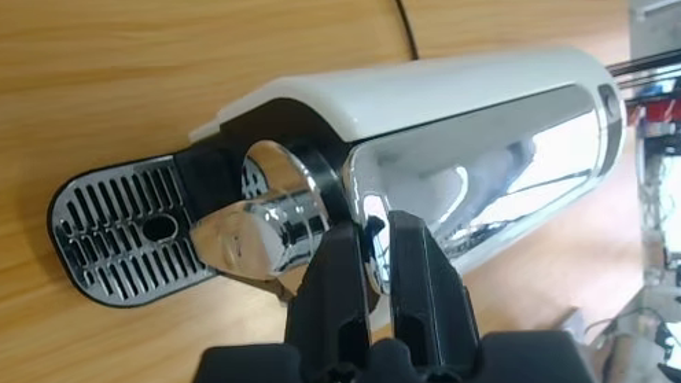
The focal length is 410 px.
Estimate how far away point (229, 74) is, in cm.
29.3
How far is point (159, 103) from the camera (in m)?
0.266
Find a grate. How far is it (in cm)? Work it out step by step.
Position in the image: (117, 218)
Edges: (101, 169), (150, 300)
Span in pixels = √((150 − 101)² + (300 − 169)²) = 140 px
True span ≈ 8.1 cm
Depth = focal length × true span ÷ span in pixels = 410 × 8.1 ÷ 140 = 23.7 cm
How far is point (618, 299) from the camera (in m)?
0.818
